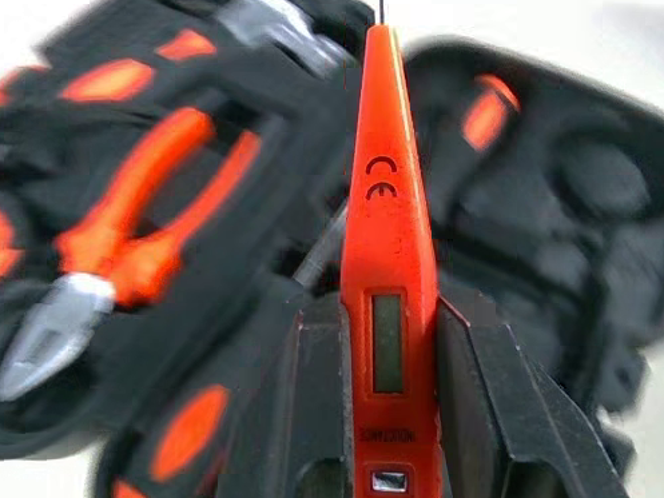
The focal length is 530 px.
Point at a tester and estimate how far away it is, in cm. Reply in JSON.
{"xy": [385, 228], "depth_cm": 8.7}
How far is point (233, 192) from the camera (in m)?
0.205
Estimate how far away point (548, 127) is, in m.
0.226
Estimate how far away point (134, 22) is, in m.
0.250
